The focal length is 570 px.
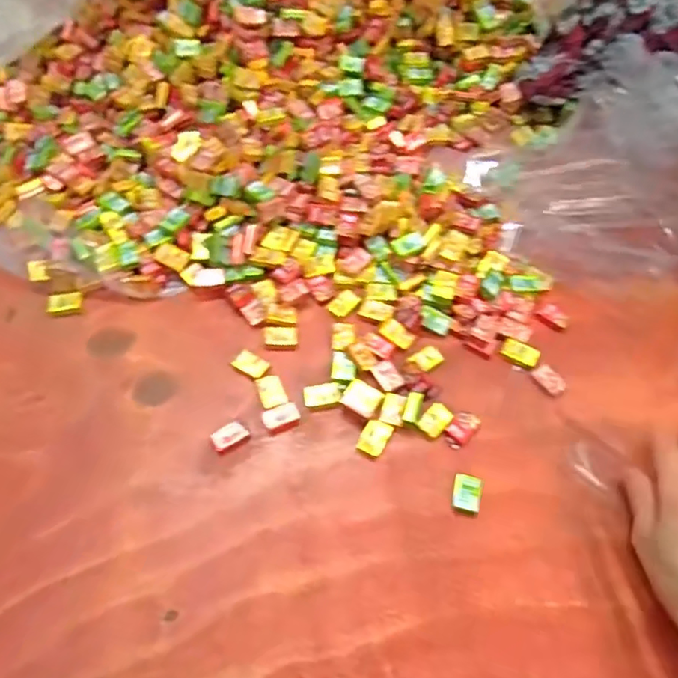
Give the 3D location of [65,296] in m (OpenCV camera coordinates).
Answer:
(-0.229, -0.035, 0.473)

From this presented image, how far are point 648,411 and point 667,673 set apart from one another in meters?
0.178

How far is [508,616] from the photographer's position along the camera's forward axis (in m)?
0.361

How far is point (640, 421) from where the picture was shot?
0.431m

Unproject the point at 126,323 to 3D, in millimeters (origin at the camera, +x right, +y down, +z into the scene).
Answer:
(-178, -13, 473)

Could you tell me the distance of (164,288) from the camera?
48.3 cm

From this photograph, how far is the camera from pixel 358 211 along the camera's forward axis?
20.08 inches

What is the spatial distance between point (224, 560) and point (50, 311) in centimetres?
25.1

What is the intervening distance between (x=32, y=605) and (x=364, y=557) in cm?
21.7

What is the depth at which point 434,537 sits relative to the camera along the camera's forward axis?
385 mm

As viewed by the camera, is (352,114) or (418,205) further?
(352,114)

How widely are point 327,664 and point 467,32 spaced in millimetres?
621

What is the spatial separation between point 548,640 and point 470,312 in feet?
0.786

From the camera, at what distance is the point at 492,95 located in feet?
1.977

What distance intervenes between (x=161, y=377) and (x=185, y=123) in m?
0.276

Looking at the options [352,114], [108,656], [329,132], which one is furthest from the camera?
[352,114]

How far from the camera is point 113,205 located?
0.504 meters

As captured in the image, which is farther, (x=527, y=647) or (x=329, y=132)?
(x=329, y=132)

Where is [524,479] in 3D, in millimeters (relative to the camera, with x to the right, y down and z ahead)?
(134, 102, 410)

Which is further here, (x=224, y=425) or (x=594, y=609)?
(x=224, y=425)

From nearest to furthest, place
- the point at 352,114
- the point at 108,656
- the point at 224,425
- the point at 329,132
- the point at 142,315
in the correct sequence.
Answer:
the point at 108,656 → the point at 224,425 → the point at 142,315 → the point at 329,132 → the point at 352,114

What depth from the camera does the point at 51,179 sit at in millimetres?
518

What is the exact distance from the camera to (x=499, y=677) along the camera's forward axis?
0.348 meters
